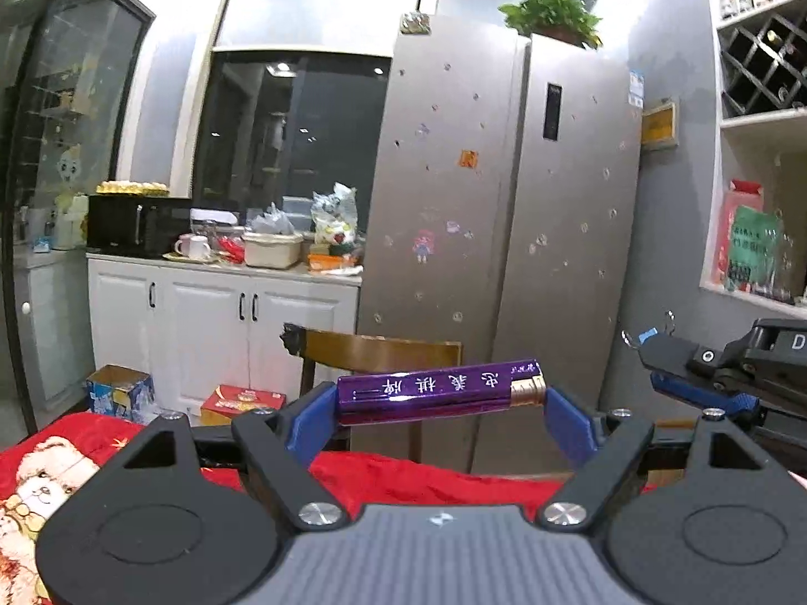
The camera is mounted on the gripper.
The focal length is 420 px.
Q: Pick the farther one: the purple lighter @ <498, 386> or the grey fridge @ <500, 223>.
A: grey fridge
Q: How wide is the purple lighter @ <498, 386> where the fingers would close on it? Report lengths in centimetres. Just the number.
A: 1.7
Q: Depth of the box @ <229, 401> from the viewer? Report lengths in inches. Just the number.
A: 60.3
